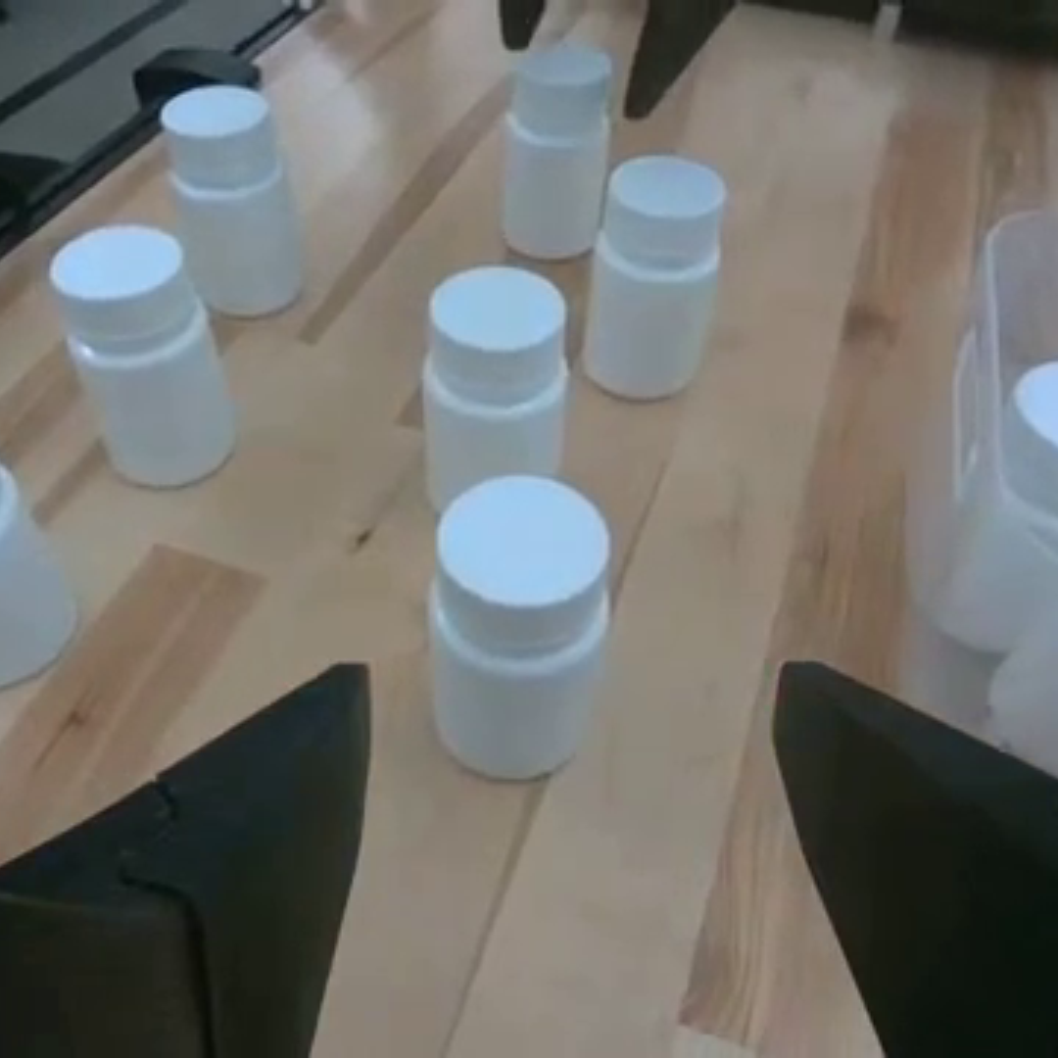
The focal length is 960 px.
Query: Not the length, the width: how wide is the bottle cap at 668,192 in cm?
Result: roughly 3.4 centimetres
Query: what is distance of the bottle cap at 668,192 to the camera
Use cm.
Result: roughly 28.5 centimetres
